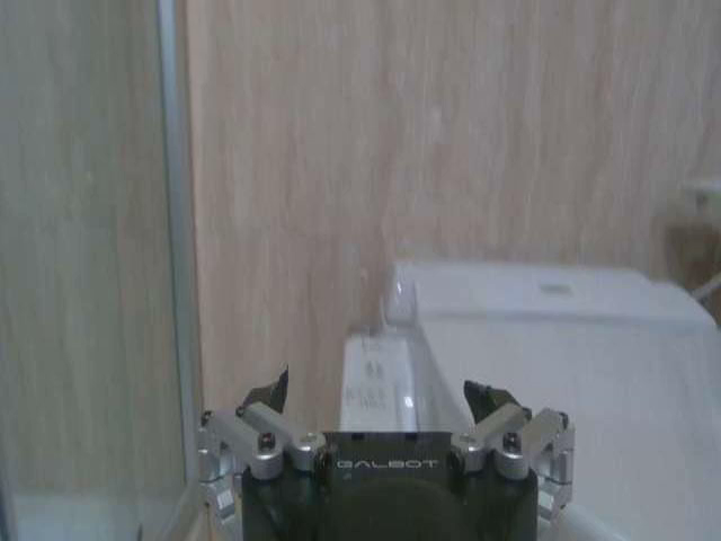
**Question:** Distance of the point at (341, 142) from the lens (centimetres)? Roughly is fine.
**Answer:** 65

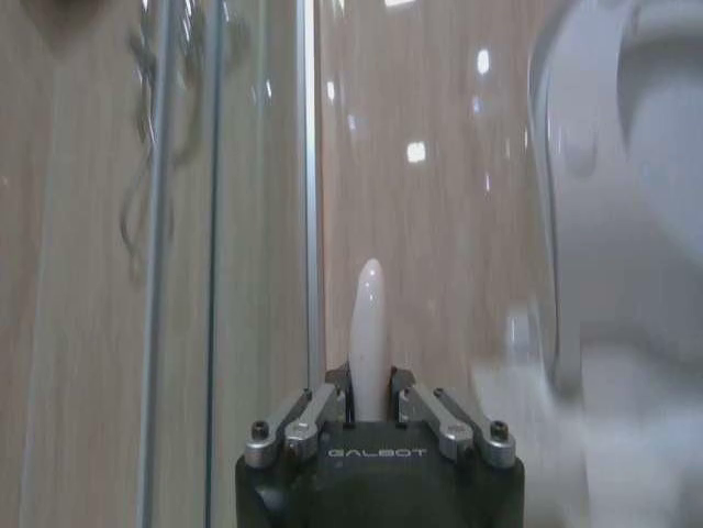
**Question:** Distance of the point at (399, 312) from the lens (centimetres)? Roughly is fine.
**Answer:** 71

